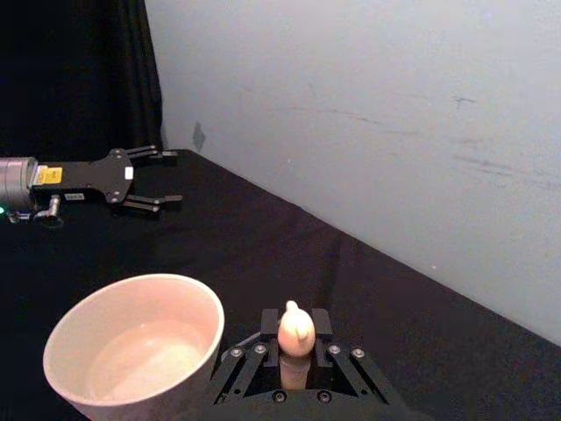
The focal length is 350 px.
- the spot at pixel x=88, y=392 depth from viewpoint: 26cm
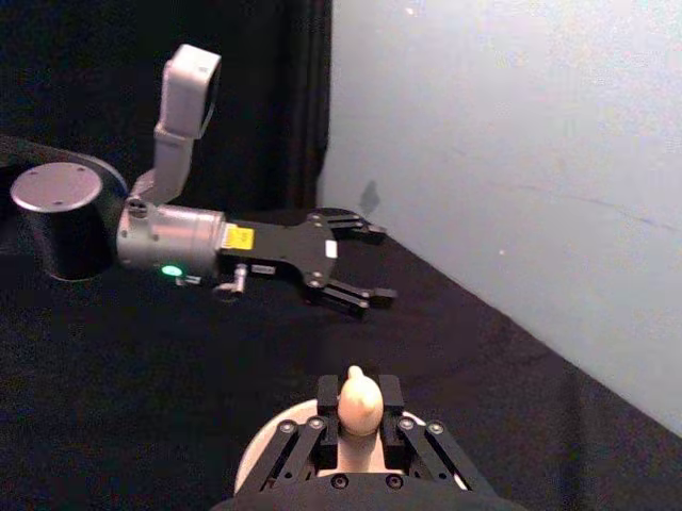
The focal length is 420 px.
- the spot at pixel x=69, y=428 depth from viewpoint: 33cm
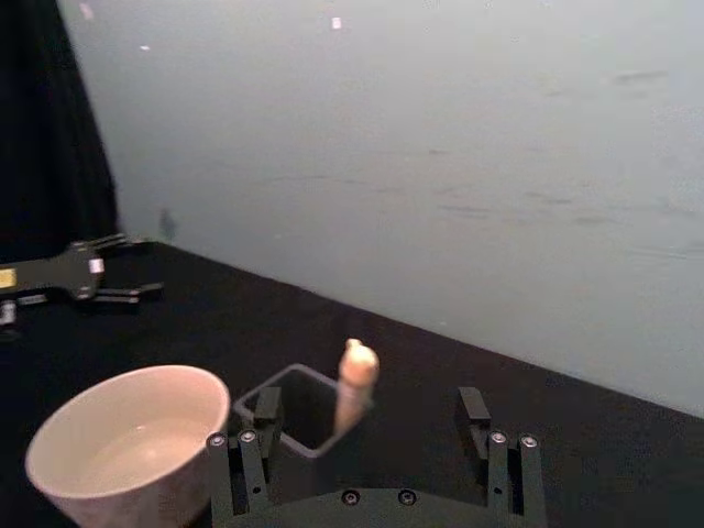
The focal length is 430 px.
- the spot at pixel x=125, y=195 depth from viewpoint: 97cm
